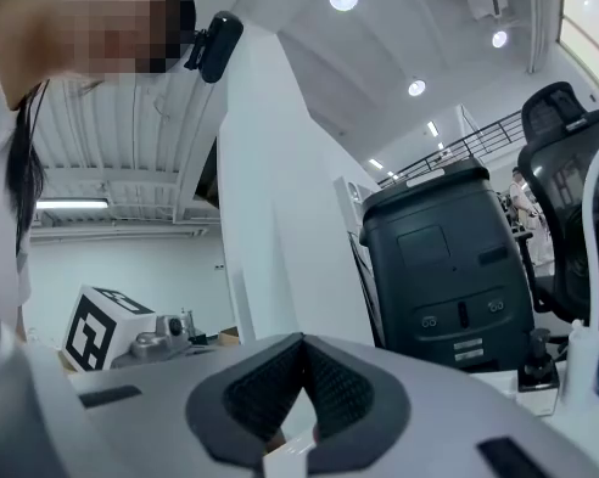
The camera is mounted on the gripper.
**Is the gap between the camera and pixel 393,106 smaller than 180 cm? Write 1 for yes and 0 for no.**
0

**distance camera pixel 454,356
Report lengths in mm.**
Approximately 410 mm.

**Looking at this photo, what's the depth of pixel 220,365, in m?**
Approximately 0.069 m.

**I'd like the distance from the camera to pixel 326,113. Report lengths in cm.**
Approximately 433.8 cm.

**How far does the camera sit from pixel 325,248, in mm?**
Approximately 435 mm.

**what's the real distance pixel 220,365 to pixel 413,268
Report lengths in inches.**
Approximately 24.7 in.

